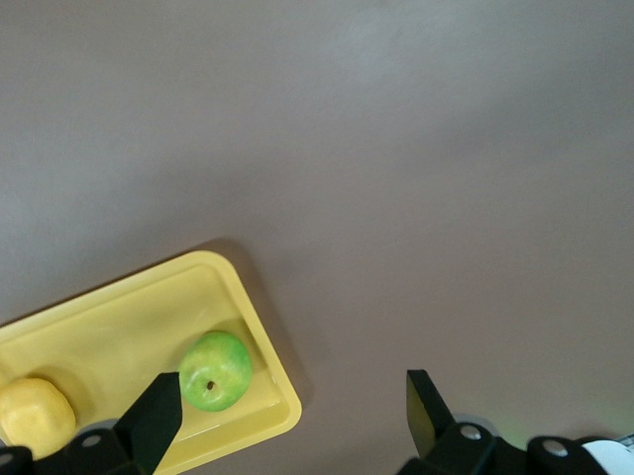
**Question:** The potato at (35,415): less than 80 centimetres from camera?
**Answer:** yes

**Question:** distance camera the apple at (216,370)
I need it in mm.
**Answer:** 402 millimetres

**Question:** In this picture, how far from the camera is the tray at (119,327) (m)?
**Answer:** 0.444 metres

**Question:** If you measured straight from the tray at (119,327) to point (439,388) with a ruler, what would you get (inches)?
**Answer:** 16.5 inches

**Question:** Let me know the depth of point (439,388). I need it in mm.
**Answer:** 524 millimetres

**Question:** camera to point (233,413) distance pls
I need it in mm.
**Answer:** 497 millimetres

